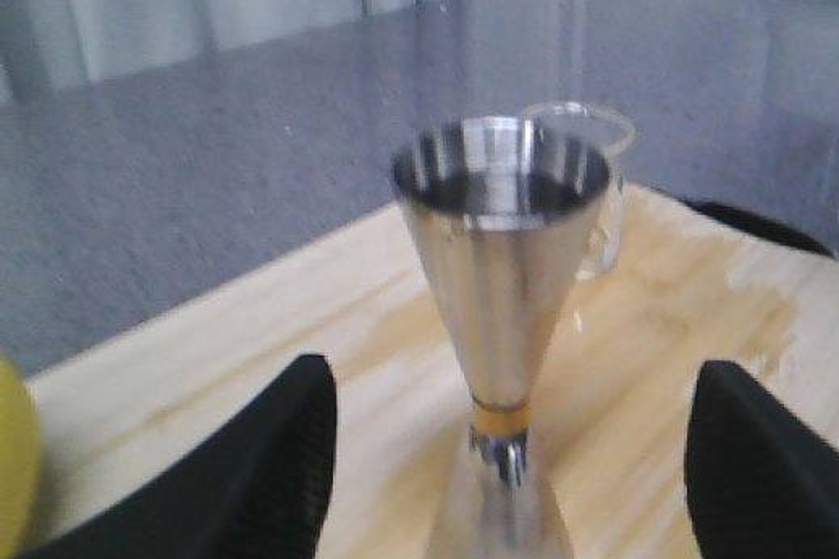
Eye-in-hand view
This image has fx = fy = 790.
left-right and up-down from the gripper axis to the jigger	Left: 0.1 inches, up: 0.2 inches.
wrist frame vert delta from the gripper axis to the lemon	Down: 2.3 inches.
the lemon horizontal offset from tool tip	Left: 5.0 inches.
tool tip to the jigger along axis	3.0 inches.
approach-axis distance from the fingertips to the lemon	3.1 inches.
